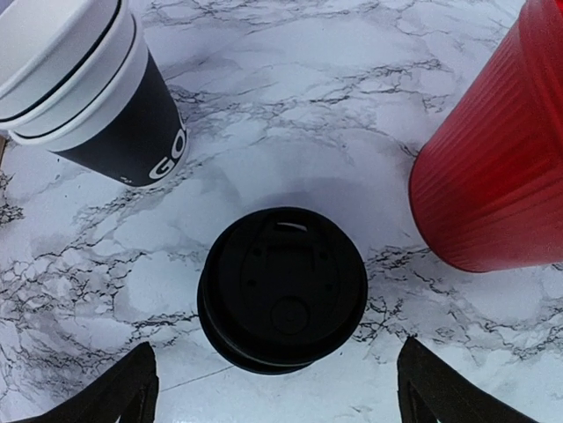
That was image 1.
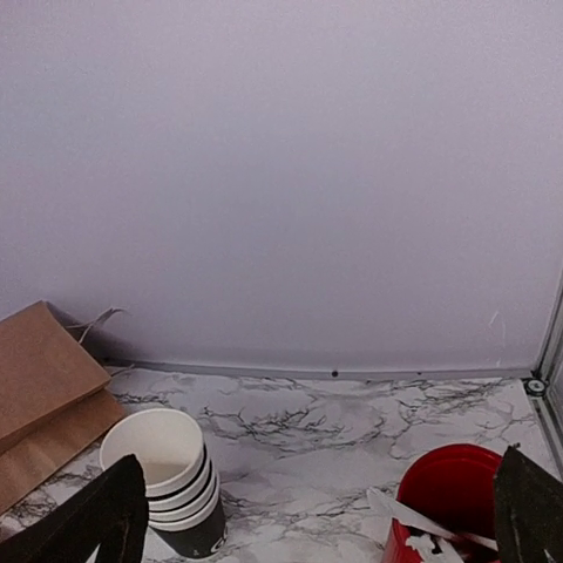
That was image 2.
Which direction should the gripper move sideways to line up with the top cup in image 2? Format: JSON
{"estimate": "left"}
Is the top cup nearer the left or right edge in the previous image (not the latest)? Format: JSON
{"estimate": "left"}
